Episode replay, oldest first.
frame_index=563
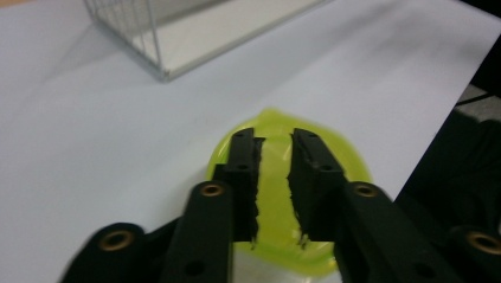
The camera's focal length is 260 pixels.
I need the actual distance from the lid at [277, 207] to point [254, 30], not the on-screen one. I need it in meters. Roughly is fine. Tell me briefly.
I get 0.25 m.

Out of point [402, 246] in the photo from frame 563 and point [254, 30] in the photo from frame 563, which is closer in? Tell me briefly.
That would be point [402, 246] in the photo from frame 563.

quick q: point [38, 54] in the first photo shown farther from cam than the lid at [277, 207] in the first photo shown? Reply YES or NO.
YES.

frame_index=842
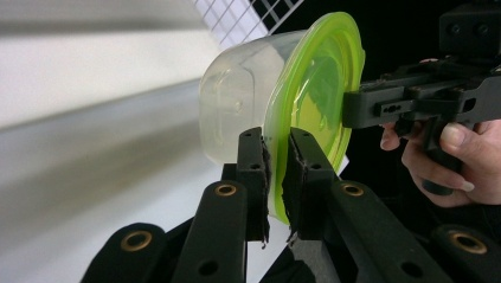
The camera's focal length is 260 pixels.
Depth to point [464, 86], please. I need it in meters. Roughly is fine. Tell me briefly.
Depth: 0.16 m.

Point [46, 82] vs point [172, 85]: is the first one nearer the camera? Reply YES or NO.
YES.

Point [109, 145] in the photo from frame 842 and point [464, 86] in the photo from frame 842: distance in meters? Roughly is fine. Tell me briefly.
Looks like 0.29 m.

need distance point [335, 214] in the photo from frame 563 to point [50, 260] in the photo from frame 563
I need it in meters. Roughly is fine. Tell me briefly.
0.19 m

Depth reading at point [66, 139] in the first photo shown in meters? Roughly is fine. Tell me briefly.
Looks like 0.22 m.

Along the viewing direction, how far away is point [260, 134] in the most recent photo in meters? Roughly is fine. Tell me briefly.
It's roughly 0.10 m from the lens.

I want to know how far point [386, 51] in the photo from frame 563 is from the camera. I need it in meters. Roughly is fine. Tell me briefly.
The depth is 0.37 m.

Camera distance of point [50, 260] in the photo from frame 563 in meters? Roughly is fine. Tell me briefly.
0.17 m.

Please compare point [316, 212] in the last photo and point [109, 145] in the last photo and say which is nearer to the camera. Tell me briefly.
The closer one is point [316, 212] in the last photo.

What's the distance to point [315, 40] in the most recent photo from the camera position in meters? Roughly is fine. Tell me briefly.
About 0.11 m.

